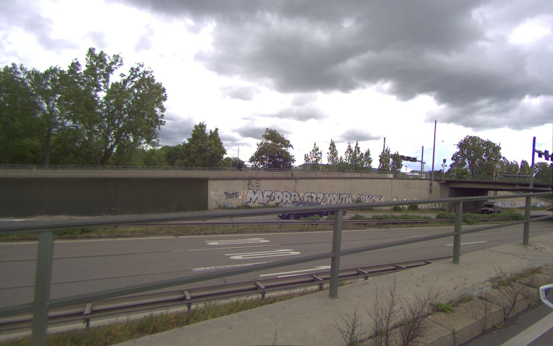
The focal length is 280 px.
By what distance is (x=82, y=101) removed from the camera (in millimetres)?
31468

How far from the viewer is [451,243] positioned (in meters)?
20.4

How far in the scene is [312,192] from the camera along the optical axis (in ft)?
139

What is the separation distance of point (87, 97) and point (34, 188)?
479 inches

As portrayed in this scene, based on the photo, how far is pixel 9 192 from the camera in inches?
986

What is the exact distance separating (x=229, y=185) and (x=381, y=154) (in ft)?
150

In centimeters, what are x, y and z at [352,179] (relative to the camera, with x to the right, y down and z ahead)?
(1225, 69, 4719)

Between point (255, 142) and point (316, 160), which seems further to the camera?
point (316, 160)

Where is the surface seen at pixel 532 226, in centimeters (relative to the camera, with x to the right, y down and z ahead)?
(3177, 617, 3548)

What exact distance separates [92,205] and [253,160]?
2745 centimetres

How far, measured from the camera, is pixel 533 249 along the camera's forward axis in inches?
208

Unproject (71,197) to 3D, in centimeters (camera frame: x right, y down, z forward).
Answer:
(-1993, 205, 2727)

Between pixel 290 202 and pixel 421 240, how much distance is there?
70.5 ft

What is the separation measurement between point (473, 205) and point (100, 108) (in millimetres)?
81777

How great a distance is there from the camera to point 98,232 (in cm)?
1564

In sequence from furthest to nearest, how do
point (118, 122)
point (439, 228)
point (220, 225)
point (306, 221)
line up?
point (118, 122) → point (439, 228) → point (306, 221) → point (220, 225)

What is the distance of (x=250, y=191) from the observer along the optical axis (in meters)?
37.0

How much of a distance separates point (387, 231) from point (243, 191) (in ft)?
61.6

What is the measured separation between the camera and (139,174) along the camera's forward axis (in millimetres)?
36090

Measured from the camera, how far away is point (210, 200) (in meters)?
34.2

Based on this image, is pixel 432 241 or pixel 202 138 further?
pixel 202 138

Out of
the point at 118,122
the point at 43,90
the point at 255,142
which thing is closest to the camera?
the point at 43,90

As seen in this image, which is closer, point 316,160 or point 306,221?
point 306,221
